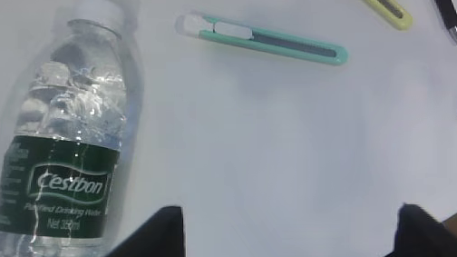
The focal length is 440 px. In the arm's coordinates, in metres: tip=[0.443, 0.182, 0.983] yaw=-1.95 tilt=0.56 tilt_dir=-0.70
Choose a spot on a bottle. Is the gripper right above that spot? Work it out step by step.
Bottle: at (61, 157)
Spot straight below the gripper: (230, 207)
Gap right in the picture ~ -0.100 m
Gap up in the picture ~ 0.030 m
Picture right, in the arm's axes = (cos(yaw), sin(yaw)) = (cos(-1.95), sin(-1.95)) = (-0.370, -0.929)
Picture up, in the arm's axes = (-sin(yaw), cos(yaw)) = (0.929, -0.370)
Move = gap right * picture right + gap up * picture up = -0.100 * (-0.370, -0.929) + 0.030 * (0.929, -0.370) = (0.065, 0.082) m
Target = tip + move = (0.443, 0.182) + (0.065, 0.082) = (0.508, 0.264) m
Distance to move = sqrt(0.065**2 + 0.082**2) = 0.105 m
Lined up (within 0.02 m)? 0.105 >= 0.02, so no
